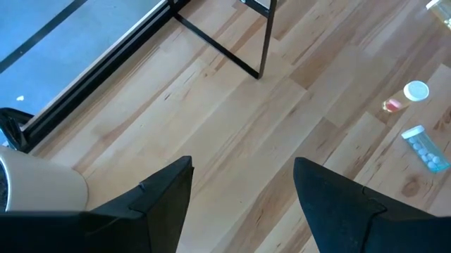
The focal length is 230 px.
- Would a 30 cm advance of the TCP along its approach vector fall short of the orange-pink medicine bottle at pixel 414,93? Return a boolean.
= false
- Sideways adjustment for the orange-pink medicine bottle at pixel 414,93 in cm?
= right: 22.9
